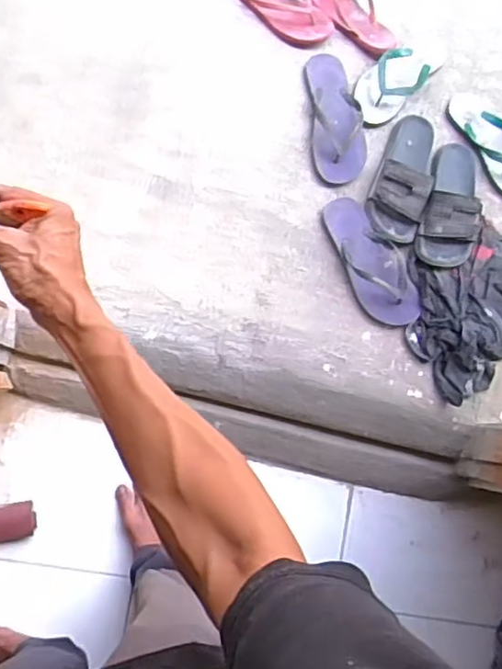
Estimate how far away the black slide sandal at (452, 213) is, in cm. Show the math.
Endpoints: (467, 147), (440, 267)
True size ≈ 24.1 cm
Size in pixels = √((467 − 440)² + (267 − 147)²) = 123 px
Focal length ≈ 650 px
Distance = focal length × true size / size in pixels = 650 × 24.1 / 123 = 127.4 cm
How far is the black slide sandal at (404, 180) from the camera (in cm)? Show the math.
Endpoints: (425, 118), (384, 237)
True size ≈ 24.5 cm
Size in pixels = √((425 − 384)² + (237 − 118)²) = 126 px
Distance = focal length × true size / size in pixels = 650 × 24.5 / 126 = 126.4 cm
